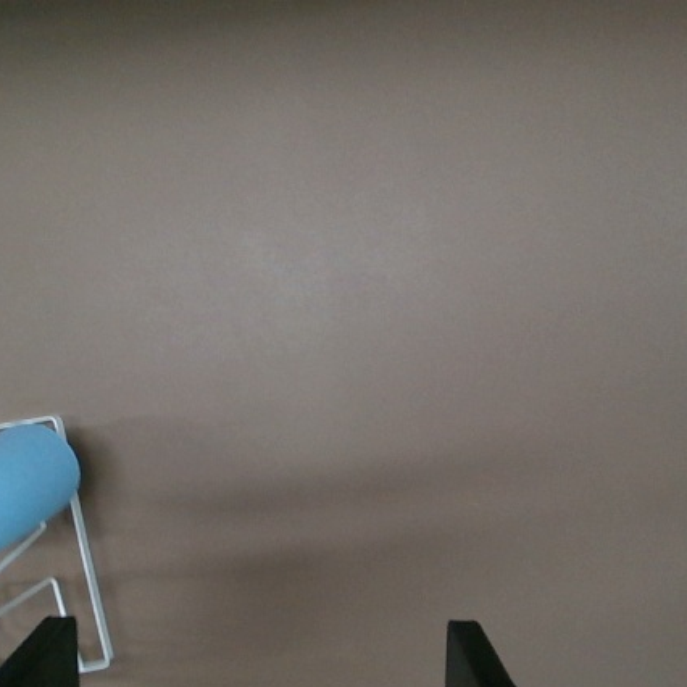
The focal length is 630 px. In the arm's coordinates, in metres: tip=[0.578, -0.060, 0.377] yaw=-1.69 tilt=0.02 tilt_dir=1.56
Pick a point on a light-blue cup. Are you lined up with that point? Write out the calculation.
Light-blue cup: at (18, 476)
Where the gripper would land: (302, 426)
Error right in the image ~ -0.202 m
Error up in the image ~ -0.019 m
Image right, in the arm's axes = (cos(yaw), sin(yaw)) = (cos(-1.69), sin(-1.69)) = (-0.119, -0.993)
Image up, in the arm's axes = (-sin(yaw), cos(yaw)) = (0.993, -0.119)
Move = error right * image right + error up * image up = -0.202 * (-0.119, -0.993) + (-0.019) * (0.993, -0.119) = (0.005, 0.203) m
Goal = tip + move = (0.578, -0.060) + (0.005, 0.203) = (0.583, 0.143) m
Distance to move = sqrt(0.005**2 + 0.203**2) = 0.203 m
Lined up (within 0.02 m)? 0.203 >= 0.02, so no
